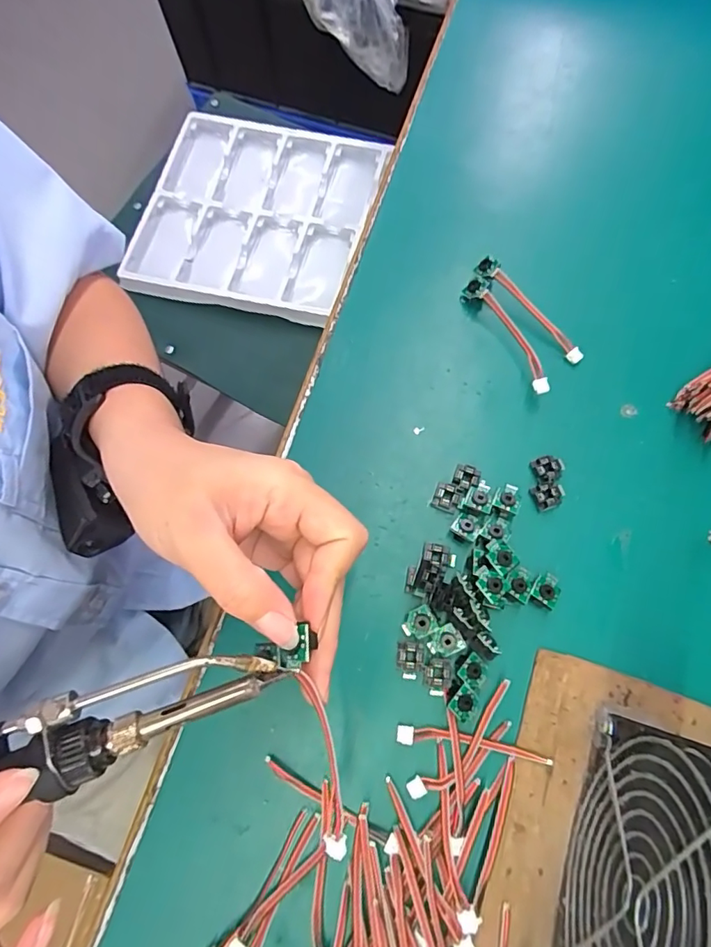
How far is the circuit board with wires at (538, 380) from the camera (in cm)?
31.7
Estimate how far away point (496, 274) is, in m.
0.32
